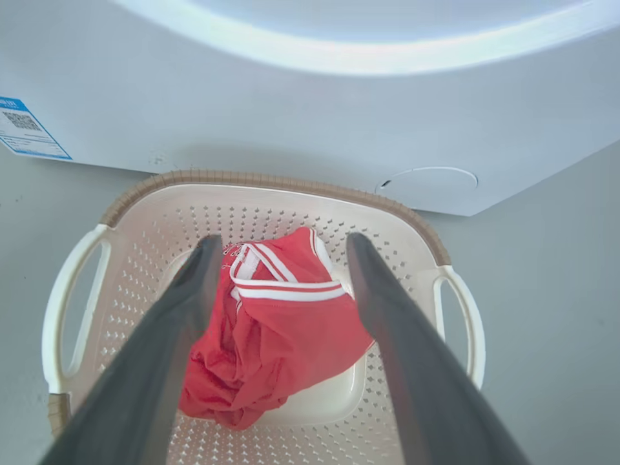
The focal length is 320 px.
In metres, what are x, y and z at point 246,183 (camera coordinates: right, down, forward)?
(-0.057, -0.044, 0.279)

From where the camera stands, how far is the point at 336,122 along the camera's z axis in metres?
0.275

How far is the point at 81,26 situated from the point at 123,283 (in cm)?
20.1

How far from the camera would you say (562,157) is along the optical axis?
312 millimetres

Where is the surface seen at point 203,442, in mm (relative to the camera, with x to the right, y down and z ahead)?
(-96, 190, 283)

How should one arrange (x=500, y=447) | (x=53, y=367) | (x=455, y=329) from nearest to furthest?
1. (x=500, y=447)
2. (x=53, y=367)
3. (x=455, y=329)

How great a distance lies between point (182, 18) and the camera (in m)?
0.198

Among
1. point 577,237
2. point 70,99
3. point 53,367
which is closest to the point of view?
point 53,367

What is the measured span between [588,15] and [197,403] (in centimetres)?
40.6

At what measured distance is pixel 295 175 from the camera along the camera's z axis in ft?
1.197

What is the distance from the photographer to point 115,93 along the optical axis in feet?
0.825

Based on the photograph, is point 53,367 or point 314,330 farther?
point 314,330

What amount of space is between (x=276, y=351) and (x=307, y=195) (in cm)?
13.7

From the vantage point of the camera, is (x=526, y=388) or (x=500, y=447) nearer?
(x=500, y=447)

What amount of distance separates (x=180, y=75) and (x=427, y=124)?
205 mm

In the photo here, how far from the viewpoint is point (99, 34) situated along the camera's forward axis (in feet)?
0.652

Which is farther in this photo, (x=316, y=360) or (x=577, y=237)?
(x=577, y=237)

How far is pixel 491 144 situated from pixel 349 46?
16.6cm

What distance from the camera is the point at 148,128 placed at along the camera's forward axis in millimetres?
293

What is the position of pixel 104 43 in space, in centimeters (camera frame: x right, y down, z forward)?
(-14.3, -13.2, 20.5)

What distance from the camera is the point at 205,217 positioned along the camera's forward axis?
1.049ft

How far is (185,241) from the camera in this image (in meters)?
0.350

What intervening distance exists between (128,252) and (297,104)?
7.59 inches
